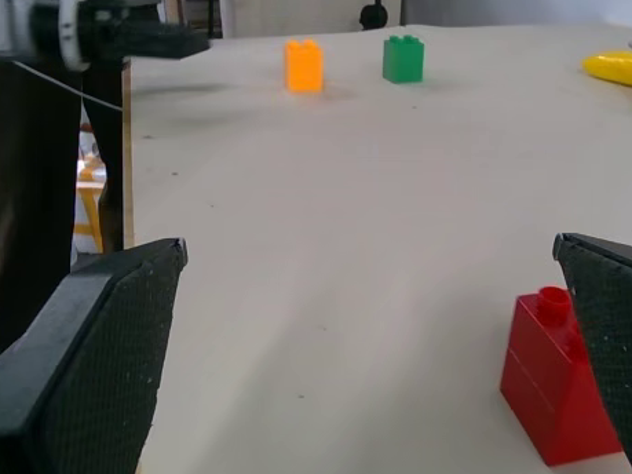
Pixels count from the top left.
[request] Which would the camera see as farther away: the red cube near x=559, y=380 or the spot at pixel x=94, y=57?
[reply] spot at pixel x=94, y=57
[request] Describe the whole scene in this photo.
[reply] Two dark, textured gripper jaws are spread open above a pale tabletop. A red toy brick is partly hidden by the right jaw, while an orange block and a green block stand farther back. Part of a yellow object shows at the right edge, and a blurry dark mechanical part reaches in from the upper left.
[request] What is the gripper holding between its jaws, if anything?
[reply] Nothing, the jaws are open
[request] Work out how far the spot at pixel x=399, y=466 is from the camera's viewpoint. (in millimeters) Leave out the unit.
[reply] 154
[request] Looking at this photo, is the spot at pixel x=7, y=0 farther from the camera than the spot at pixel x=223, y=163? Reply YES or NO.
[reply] YES
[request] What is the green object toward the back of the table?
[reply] A toy building block
